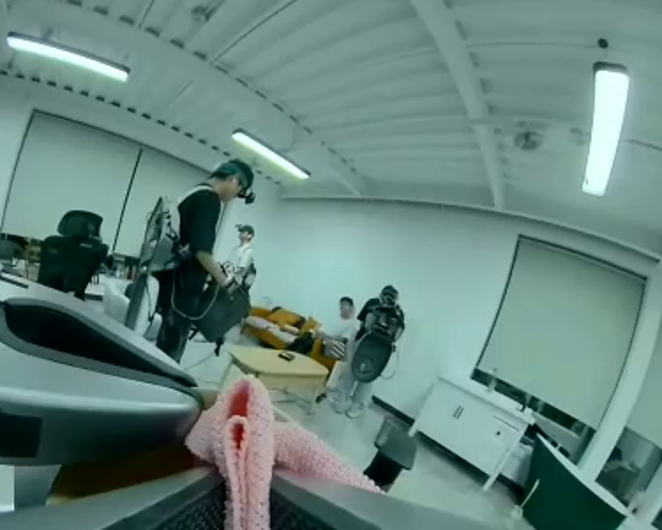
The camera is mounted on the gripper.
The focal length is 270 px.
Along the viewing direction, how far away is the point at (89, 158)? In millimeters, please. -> 2885 millimeters
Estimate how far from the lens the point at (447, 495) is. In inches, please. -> 67.9 inches
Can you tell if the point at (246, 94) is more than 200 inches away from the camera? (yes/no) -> no
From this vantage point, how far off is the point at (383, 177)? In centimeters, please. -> 391.7 centimeters
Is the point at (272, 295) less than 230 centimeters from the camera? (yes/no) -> no
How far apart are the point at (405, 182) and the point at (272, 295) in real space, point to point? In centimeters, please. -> 286.4 centimeters
